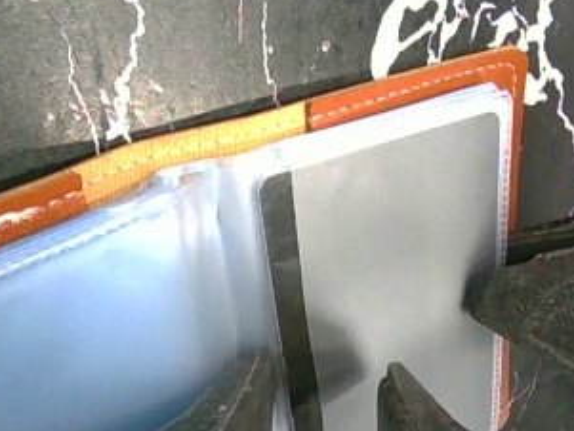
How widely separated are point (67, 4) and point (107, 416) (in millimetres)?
72

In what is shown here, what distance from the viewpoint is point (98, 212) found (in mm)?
122

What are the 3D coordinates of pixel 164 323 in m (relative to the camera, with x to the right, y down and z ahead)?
(-0.022, 0.020, 0.135)

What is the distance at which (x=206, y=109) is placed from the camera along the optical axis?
12.9 cm

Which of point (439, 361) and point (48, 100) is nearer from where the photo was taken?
point (48, 100)

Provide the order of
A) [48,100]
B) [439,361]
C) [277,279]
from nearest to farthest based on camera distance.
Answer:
[48,100], [277,279], [439,361]

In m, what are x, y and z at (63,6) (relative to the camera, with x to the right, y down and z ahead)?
(-0.032, -0.030, 0.112)

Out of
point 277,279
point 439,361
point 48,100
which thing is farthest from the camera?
point 439,361

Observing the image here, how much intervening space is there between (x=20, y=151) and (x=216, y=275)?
0.041 metres

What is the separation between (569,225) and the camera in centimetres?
16.4

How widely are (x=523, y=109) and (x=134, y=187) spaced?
94mm

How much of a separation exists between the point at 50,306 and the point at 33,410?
0.061 feet

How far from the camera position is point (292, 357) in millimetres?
152

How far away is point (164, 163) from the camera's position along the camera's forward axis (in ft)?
0.415

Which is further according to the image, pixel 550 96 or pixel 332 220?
pixel 550 96

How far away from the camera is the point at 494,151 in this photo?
16.3 centimetres

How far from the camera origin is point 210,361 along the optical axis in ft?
0.478

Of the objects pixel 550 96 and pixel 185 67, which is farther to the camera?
pixel 550 96

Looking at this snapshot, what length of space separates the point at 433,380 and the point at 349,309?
0.119 feet

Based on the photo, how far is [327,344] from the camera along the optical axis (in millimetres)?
153

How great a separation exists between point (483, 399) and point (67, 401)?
109mm

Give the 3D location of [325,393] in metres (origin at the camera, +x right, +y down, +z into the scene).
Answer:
(0.008, 0.038, 0.158)

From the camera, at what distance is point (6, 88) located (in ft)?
0.365
